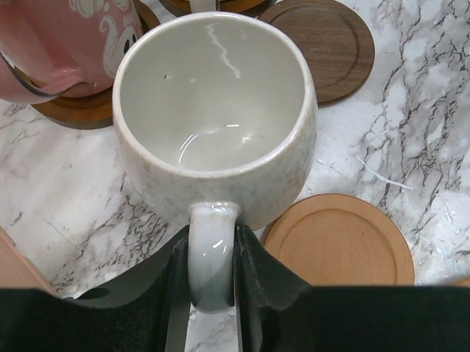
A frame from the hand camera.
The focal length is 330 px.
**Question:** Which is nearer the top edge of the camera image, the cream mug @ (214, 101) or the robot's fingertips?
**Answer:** The cream mug @ (214, 101) is closer to the top edge than the robot's fingertips.

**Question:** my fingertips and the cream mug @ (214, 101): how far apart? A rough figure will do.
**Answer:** 7 centimetres in a straight line.

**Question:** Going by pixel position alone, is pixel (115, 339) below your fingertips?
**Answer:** Yes.

